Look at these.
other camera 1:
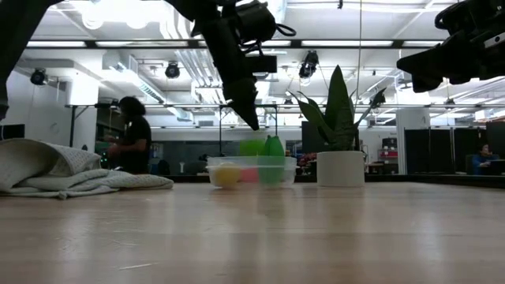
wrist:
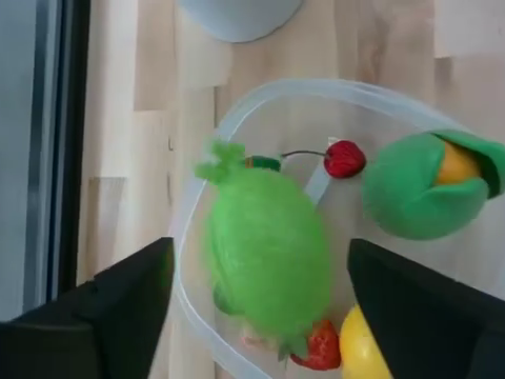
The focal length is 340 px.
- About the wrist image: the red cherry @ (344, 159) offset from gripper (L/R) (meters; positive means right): 0.072
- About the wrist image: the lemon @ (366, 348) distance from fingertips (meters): 0.147
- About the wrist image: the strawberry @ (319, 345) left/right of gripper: right
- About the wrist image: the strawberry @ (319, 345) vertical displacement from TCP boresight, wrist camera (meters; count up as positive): -0.125
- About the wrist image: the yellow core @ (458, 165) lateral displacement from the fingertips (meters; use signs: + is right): 0.096
